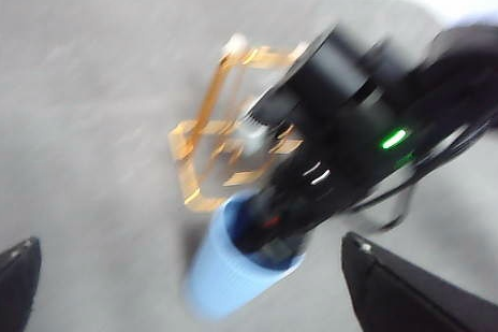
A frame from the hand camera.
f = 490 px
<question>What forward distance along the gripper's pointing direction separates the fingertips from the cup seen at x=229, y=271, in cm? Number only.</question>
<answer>21.1</answer>
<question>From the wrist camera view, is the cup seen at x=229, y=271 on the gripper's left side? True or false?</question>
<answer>false</answer>
